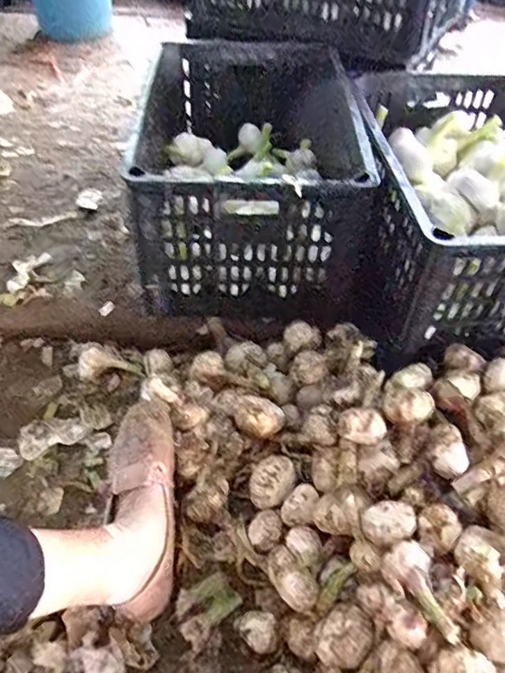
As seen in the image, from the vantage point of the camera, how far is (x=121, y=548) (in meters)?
0.541

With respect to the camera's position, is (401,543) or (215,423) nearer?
(401,543)

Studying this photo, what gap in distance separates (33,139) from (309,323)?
752mm

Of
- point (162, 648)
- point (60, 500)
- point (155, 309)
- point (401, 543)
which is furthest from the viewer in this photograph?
point (155, 309)

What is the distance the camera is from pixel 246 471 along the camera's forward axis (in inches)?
26.49

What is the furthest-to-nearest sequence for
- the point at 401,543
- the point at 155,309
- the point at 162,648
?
the point at 155,309
the point at 162,648
the point at 401,543

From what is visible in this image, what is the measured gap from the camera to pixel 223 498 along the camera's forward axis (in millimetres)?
617

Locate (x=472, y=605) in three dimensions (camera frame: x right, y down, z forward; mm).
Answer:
(203, 249, 484)

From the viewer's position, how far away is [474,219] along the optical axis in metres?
0.725

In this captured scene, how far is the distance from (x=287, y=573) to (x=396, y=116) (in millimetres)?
723

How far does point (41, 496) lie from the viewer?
67.2cm

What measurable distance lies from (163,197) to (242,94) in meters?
0.449

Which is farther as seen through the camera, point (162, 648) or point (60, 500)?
point (60, 500)

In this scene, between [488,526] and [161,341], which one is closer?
[488,526]

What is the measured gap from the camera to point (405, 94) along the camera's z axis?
33.72 inches

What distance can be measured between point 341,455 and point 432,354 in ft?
0.600

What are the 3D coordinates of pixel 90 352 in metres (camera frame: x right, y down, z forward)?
(-0.242, 0.023, 0.780)

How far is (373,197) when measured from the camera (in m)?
0.624

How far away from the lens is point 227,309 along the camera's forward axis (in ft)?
2.492

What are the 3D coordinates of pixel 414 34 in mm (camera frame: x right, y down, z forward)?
(263, -490, 850)

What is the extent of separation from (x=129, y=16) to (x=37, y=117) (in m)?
0.673

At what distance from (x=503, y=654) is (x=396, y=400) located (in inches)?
9.92

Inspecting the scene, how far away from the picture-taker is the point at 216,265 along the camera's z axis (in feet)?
2.326
